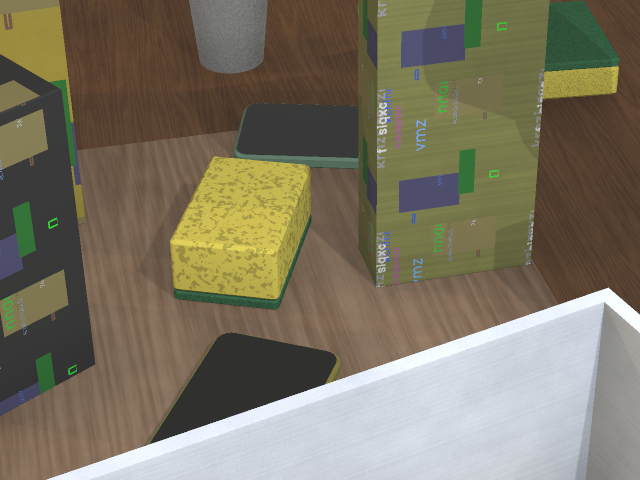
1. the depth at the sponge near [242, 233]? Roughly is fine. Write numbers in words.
eighty-six centimetres
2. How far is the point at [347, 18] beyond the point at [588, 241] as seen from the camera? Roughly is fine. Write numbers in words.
twenty-five centimetres
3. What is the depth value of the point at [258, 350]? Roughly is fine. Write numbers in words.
eighty-three centimetres
